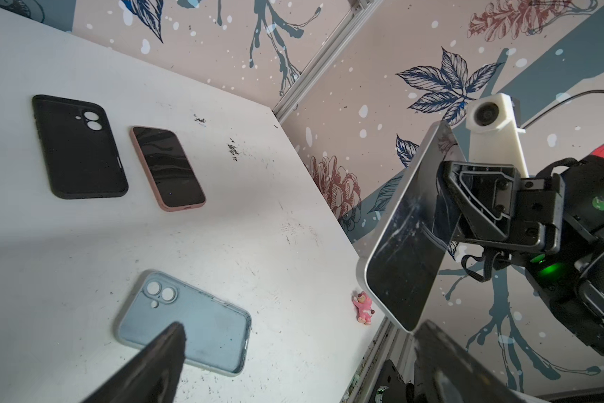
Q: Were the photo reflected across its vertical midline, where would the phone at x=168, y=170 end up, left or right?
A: right
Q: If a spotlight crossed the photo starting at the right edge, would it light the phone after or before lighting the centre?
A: after
